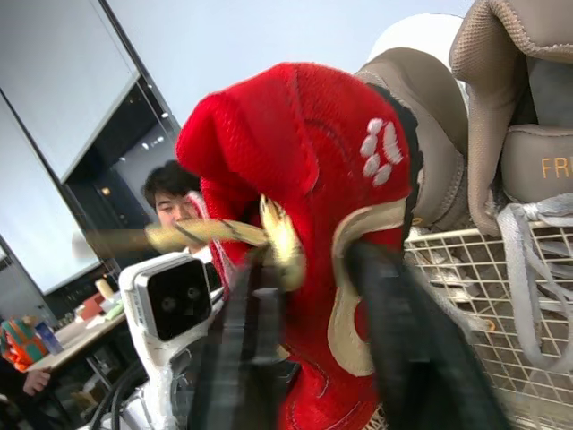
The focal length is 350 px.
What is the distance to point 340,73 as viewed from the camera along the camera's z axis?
0.09 m

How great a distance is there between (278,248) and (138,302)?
0.14m

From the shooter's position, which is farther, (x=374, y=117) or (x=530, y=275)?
(x=530, y=275)

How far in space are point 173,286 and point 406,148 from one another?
16.1 centimetres

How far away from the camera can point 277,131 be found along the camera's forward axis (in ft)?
0.26

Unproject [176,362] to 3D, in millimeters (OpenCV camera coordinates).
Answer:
(-58, 77, 187)

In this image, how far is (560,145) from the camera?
15.0 cm

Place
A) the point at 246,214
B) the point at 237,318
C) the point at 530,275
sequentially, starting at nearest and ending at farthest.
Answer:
the point at 237,318 < the point at 246,214 < the point at 530,275

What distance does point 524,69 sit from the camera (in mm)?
150

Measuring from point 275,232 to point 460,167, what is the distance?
0.478 feet

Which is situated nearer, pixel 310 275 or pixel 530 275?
pixel 310 275

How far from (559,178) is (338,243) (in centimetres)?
12.6

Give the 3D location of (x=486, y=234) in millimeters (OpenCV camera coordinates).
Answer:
(100, 8, 172)

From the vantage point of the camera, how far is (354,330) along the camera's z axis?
10.6cm

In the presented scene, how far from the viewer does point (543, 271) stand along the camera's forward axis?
0.15 meters

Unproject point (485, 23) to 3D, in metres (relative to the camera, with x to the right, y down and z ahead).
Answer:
(0.073, -0.071, 0.125)

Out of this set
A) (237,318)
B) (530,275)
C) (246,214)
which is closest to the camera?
(237,318)

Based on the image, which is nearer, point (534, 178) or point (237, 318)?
point (237, 318)

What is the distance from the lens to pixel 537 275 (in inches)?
6.32

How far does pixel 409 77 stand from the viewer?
0.620ft

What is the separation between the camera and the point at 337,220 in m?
0.09

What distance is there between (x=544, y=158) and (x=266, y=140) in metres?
0.14
